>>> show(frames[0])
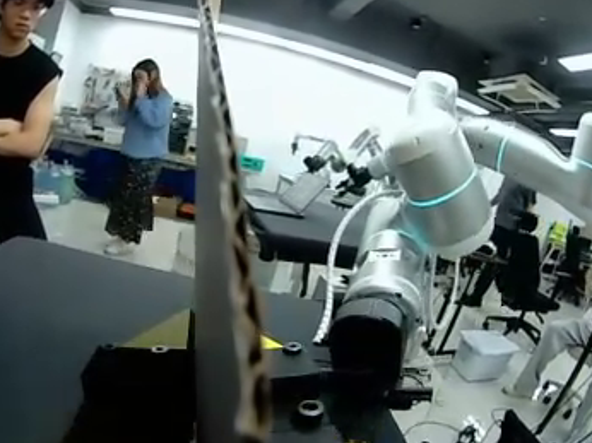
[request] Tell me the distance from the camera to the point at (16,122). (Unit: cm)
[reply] 87
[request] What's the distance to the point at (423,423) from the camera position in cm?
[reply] 151
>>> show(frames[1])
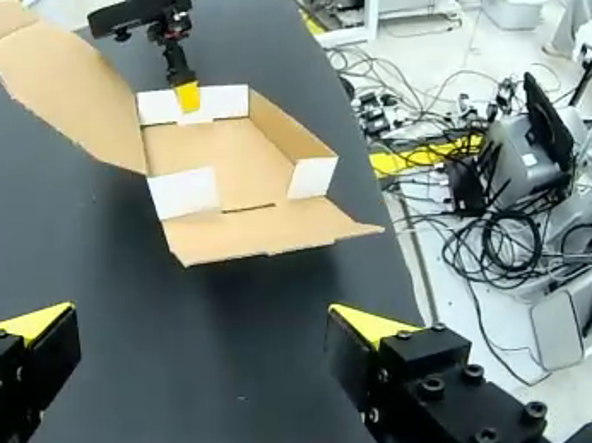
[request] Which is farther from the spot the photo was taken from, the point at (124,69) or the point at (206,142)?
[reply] point at (124,69)
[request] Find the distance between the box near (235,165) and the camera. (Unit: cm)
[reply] 34
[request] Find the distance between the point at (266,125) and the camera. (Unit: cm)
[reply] 40
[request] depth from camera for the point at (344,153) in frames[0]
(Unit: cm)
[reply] 229
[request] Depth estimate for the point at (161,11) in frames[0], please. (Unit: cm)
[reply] 385
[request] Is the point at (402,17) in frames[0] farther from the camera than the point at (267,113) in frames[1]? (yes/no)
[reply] yes
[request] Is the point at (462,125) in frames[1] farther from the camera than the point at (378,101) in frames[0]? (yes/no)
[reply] no
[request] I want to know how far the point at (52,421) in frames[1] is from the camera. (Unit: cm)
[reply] 28
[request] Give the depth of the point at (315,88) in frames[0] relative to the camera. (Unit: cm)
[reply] 489
